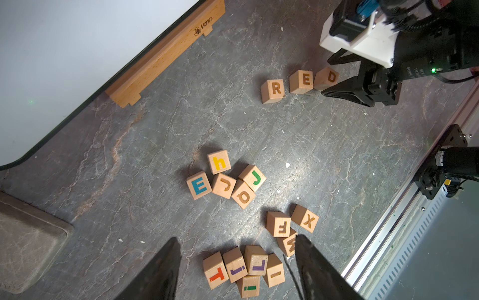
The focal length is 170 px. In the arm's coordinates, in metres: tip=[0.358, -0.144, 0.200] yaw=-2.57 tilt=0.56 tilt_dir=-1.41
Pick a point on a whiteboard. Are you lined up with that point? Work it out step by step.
Whiteboard: pixel (68, 43)
Where the gripper would land: (211, 190)
Error right in the image ≈ -0.136 m
Error up in the image ≈ 0.143 m
Image right, in the arm's axes = (cos(yaw), sin(yaw)) = (cos(-2.57), sin(-2.57)) = (-0.841, -0.541)
Image up, in the arm's axes = (-sin(yaw), cos(yaw)) = (0.541, -0.841)
Move = error right * image right + error up * image up = -0.136 * (-0.841, -0.541) + 0.143 * (0.541, -0.841) = (0.192, -0.047) m
New position = tip + move = (0.358, -0.144) + (0.192, -0.047) = (0.550, -0.191) m
Distance to move = sqrt(0.192^2 + (-0.047)^2) = 0.198 m
Lined up (within 0.02 m)? 0.198 >= 0.02, so no
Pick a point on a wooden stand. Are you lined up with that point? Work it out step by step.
Wooden stand: pixel (123, 92)
Where the gripper would land: (211, 190)
Error right in the image ≈ -0.105 m
Error up in the image ≈ 0.118 m
Image right, in the arm's axes = (cos(yaw), sin(yaw)) = (cos(-2.57), sin(-2.57)) = (-0.841, -0.541)
Image up, in the arm's axes = (-sin(yaw), cos(yaw)) = (0.541, -0.841)
Move = error right * image right + error up * image up = -0.105 * (-0.841, -0.541) + 0.118 * (0.541, -0.841) = (0.152, -0.042) m
New position = tip + move = (0.358, -0.144) + (0.152, -0.042) = (0.510, -0.186) m
Distance to move = sqrt(0.152^2 + (-0.042)^2) = 0.158 m
Lined up (within 0.02 m)? 0.158 >= 0.02, so no
